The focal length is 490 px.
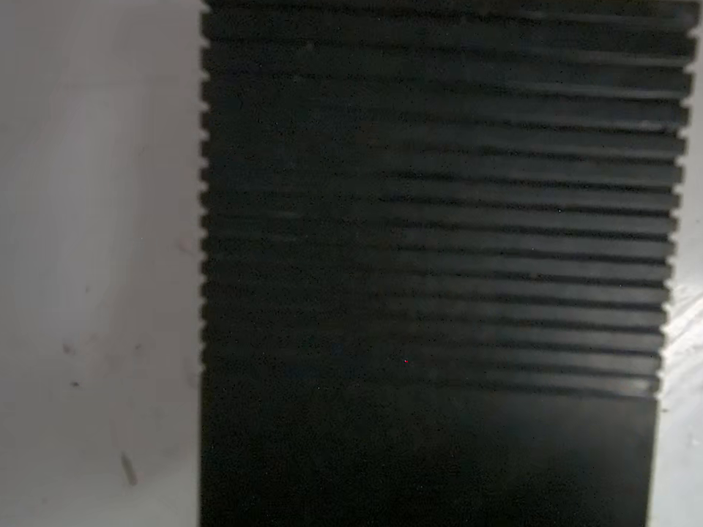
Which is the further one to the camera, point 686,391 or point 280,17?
point 686,391

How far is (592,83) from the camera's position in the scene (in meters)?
0.060

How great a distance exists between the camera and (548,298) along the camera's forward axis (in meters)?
0.065

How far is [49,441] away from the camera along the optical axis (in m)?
0.139

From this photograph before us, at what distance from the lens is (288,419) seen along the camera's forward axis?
0.072 m

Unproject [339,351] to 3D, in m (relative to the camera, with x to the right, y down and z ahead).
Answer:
(-0.001, 0.011, 0.070)

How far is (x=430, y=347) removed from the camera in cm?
6.8

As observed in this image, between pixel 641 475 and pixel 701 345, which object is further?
pixel 701 345

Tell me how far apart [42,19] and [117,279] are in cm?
6.1

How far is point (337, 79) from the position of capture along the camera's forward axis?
65 mm

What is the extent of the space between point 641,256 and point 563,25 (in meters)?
0.030

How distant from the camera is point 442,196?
0.065 meters

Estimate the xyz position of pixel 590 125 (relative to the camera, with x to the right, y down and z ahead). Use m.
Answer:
(0.032, -0.017, 0.061)

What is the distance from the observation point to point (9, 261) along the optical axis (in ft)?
0.440

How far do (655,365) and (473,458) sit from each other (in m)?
0.028

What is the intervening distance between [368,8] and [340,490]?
0.062 meters

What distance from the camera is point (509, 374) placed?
0.219 ft

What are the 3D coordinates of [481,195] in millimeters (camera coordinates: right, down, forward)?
(18, -9, 64)

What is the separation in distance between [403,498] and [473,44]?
2.32 inches

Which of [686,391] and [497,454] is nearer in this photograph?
[497,454]
